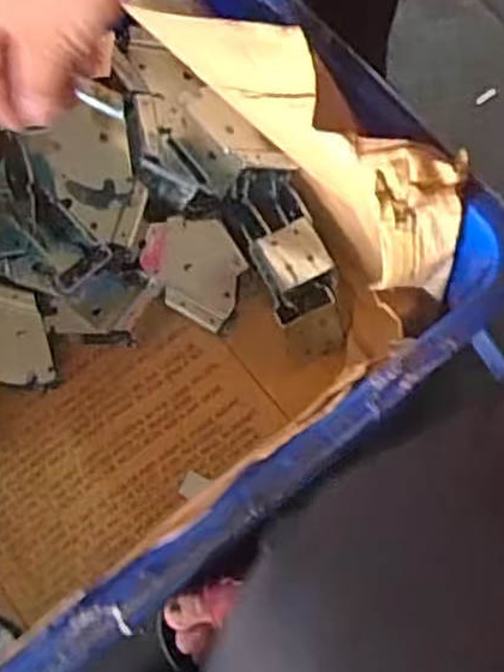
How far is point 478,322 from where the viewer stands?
0.445m

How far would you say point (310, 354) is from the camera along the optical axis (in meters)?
0.693

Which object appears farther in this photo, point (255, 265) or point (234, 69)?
point (255, 265)

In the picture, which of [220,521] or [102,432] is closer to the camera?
[220,521]

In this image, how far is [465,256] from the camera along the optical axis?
0.487 metres

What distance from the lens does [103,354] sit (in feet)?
2.275

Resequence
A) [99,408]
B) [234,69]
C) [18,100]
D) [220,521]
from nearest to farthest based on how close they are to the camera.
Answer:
[18,100] < [220,521] < [234,69] < [99,408]

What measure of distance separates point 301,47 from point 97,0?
19.5 cm

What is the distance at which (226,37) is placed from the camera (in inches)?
19.95

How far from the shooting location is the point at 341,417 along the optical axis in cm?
43.2

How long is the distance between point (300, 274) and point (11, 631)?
1.180ft

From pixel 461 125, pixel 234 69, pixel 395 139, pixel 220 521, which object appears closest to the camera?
pixel 220 521

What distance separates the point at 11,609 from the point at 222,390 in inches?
9.67

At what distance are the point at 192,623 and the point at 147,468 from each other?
0.430 ft

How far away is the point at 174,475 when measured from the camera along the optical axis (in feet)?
2.173

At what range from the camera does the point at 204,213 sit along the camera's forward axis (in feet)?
2.212

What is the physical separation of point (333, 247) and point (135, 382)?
0.683 ft

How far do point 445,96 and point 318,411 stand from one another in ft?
1.418

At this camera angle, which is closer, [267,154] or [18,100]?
[18,100]

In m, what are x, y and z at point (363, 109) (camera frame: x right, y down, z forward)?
(0.067, -0.138, 0.478)

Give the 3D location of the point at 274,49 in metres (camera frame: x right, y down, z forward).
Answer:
(0.014, -0.182, 0.499)

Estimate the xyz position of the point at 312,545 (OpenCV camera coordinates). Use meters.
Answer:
(0.021, 0.074, 0.277)

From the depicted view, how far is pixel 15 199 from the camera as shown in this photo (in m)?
0.695
